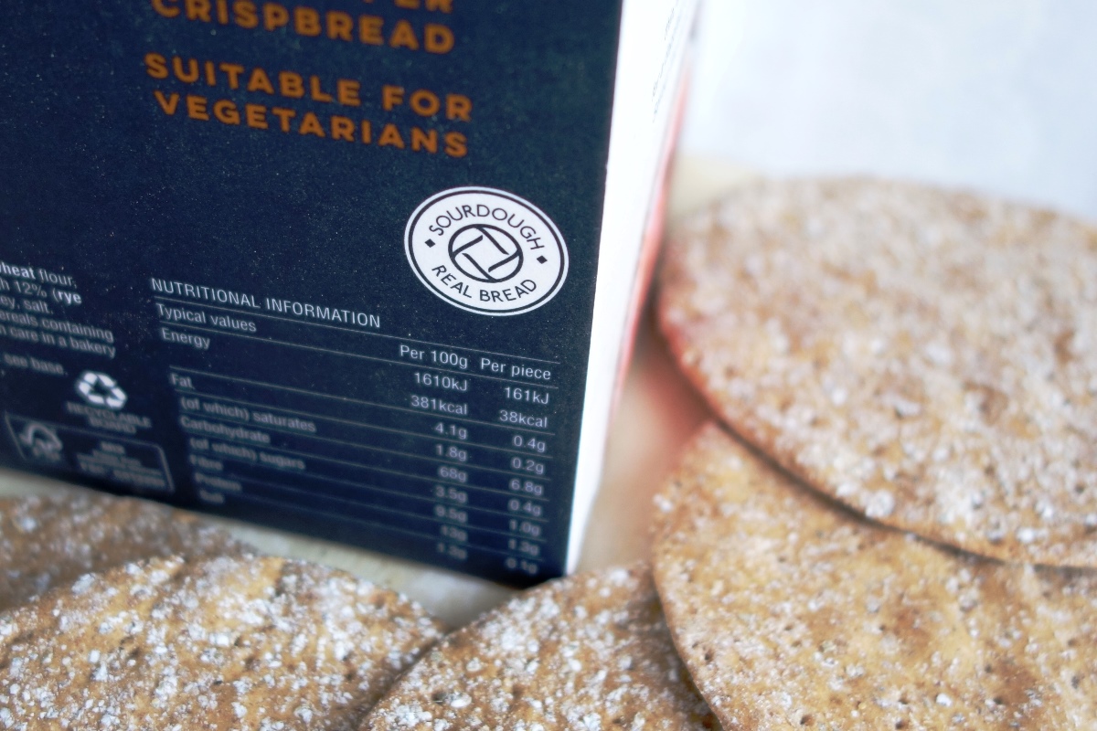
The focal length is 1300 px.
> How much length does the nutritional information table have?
Around 6.2 centimetres.
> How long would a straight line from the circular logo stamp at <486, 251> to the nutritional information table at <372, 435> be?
Around 4.1 centimetres.
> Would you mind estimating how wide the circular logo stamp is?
Around 2.1 centimetres.
